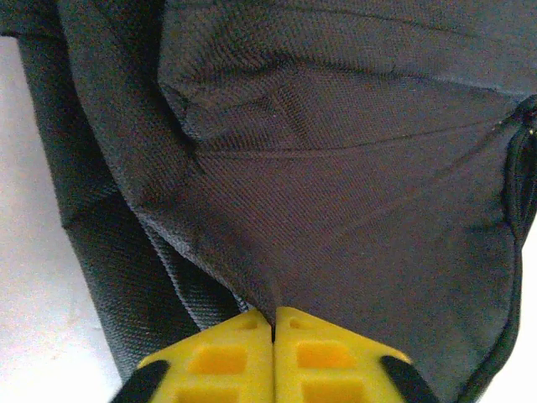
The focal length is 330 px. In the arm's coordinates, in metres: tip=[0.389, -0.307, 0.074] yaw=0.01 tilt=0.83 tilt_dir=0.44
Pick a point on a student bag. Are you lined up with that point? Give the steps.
Student bag: at (336, 168)
Where the gripper would land if it went straight down: (242, 308)
Gap right in the picture ≈ 0.057 m
Gap up in the picture ≈ 0.041 m
Picture right, in the arm's axes = (cos(yaw), sin(yaw)) = (cos(0.01), sin(0.01)) = (1.000, 0.010)
Picture up, in the arm's axes = (-sin(yaw), cos(yaw)) = (-0.010, 1.000)
Move = gap right · picture right + gap up · picture up = 0.057 · (1.000, 0.010) + 0.041 · (-0.010, 1.000) = (0.057, 0.042) m
New position = tip + move = (0.389, -0.307) + (0.057, 0.042) = (0.446, -0.265) m
Distance to move = √(0.057² + 0.042²) = 0.071 m
Lined up (within 0.02 m)? 0.071 ≥ 0.02, so no
